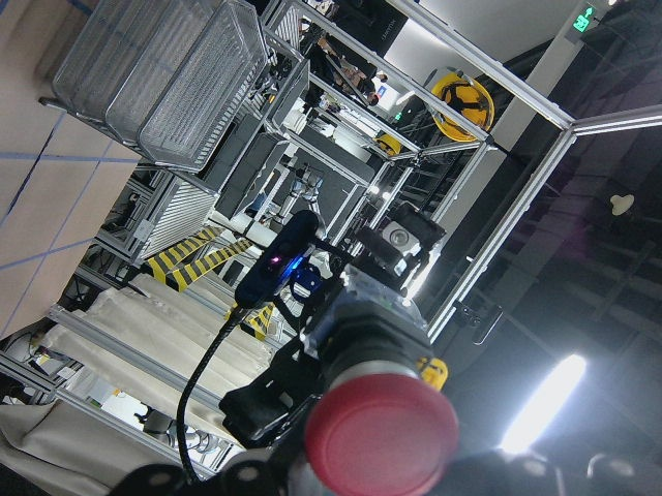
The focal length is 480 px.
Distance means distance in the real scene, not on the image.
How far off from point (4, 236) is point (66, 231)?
249 mm

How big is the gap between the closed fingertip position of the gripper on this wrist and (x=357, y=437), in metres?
0.043

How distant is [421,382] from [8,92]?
71.1 cm

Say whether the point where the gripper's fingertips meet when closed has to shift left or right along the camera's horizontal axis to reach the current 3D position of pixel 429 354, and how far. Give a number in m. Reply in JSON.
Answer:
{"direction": "right", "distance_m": 0.022}

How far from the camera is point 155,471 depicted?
0.353 ft

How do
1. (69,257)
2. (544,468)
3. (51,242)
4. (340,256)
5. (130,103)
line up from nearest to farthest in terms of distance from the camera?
(544,468) → (340,256) → (130,103) → (51,242) → (69,257)

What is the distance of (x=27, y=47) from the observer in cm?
60.1

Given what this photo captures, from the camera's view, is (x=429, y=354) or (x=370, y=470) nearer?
(x=370, y=470)

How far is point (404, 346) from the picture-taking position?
0.169 meters

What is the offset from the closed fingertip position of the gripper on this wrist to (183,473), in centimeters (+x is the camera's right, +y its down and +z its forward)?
(-4.8, -0.5, -4.8)

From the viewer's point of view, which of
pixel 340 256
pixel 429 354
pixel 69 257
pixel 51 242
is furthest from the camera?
pixel 69 257

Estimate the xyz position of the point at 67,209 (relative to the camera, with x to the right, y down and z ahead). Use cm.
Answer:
(-56.0, -8.6, 100.9)

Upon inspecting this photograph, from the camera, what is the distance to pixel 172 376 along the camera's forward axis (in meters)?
1.397

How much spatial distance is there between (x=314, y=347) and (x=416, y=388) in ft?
0.225

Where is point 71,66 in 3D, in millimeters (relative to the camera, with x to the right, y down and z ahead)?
(-379, -266, 692)

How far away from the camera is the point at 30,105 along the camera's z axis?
682mm

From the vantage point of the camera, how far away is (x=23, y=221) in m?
0.867

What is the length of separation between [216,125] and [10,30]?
427 millimetres

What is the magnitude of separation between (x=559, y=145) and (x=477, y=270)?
0.386 metres

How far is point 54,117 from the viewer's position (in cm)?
75.6

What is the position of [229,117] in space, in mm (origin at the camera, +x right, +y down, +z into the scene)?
(-219, -278, 1002)

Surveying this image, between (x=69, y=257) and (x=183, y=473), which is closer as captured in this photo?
(x=183, y=473)

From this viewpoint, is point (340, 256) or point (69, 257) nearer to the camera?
point (340, 256)

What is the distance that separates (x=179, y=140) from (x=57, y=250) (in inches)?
19.28

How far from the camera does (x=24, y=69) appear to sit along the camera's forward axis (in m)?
0.623

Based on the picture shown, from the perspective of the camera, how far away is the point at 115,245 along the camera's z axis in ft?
5.861

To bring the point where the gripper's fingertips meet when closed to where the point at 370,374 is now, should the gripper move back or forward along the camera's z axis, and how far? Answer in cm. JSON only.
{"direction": "back", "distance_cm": 3.6}
